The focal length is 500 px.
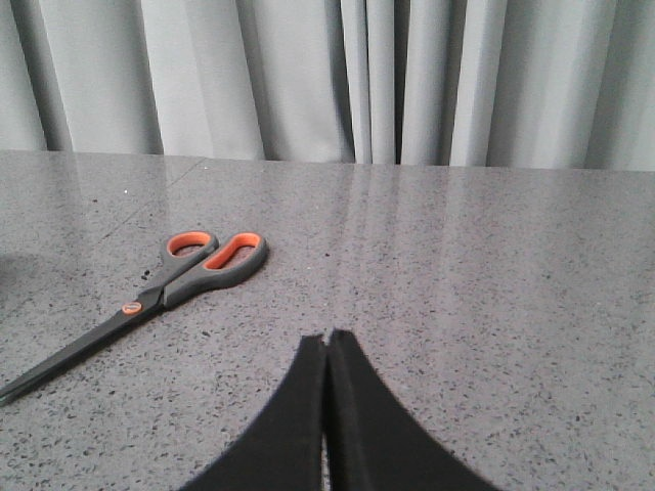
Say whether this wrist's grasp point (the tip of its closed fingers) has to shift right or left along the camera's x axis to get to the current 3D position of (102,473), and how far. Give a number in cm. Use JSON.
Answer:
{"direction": "left", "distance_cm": 9.1}

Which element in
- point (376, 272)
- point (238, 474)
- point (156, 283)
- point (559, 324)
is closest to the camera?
point (238, 474)

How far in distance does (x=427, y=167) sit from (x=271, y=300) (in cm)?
33.7

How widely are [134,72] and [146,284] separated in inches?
16.06

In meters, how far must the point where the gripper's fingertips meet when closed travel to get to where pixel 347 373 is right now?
0.03

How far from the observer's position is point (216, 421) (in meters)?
0.22

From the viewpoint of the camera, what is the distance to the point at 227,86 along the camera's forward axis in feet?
1.97

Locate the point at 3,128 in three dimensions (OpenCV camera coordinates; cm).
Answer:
(-41.7, -13.6, 64.4)

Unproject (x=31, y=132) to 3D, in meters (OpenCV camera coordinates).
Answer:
(-0.386, -0.132, 0.650)

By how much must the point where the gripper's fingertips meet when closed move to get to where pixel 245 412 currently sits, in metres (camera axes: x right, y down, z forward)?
(-0.040, 0.049, 0.111)

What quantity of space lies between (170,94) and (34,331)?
40.0 cm

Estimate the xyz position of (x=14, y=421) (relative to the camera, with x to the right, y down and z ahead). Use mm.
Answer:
(-140, 83, 223)

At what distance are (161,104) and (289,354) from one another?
0.46 m

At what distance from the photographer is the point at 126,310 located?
11.36 inches

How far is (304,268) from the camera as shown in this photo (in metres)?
0.36

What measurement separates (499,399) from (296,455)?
0.19 m

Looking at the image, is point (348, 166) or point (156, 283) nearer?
point (156, 283)

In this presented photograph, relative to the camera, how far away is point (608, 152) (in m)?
0.61

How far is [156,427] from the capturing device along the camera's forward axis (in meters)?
0.22

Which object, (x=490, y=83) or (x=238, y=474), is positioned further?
(x=490, y=83)

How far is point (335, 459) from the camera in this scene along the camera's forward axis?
0.295 ft

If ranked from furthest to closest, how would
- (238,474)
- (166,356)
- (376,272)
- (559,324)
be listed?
(376,272) → (559,324) → (166,356) → (238,474)

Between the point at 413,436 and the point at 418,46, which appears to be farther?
the point at 418,46

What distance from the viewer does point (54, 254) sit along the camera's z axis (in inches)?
14.81

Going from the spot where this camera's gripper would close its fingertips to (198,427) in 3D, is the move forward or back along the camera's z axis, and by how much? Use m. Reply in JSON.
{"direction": "forward", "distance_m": 0.104}

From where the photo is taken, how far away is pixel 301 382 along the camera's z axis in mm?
89

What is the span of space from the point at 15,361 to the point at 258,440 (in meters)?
0.24
